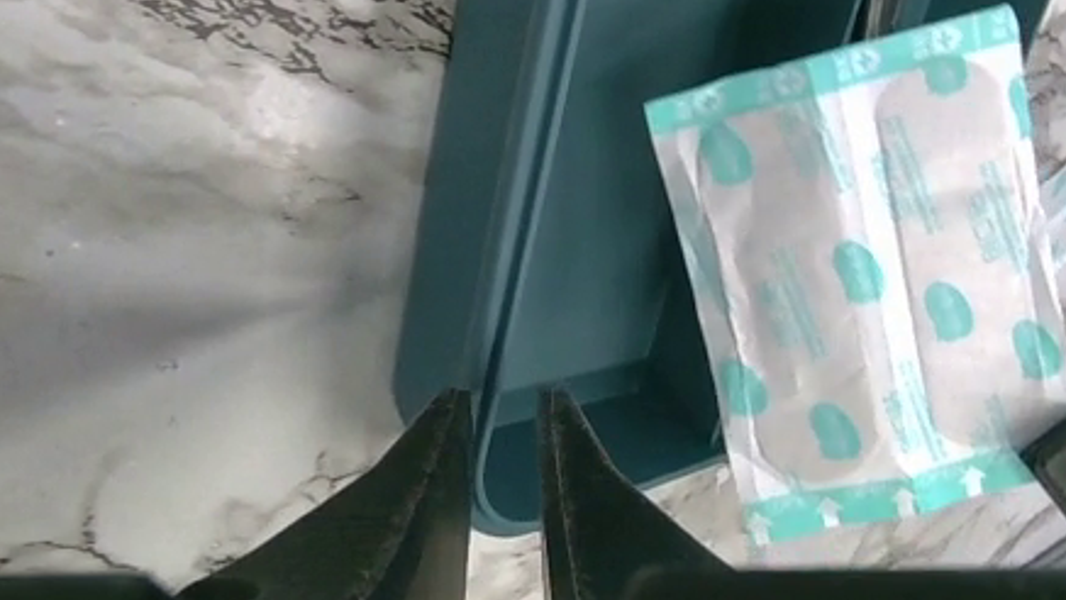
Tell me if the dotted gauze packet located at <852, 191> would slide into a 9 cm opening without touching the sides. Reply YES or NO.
YES
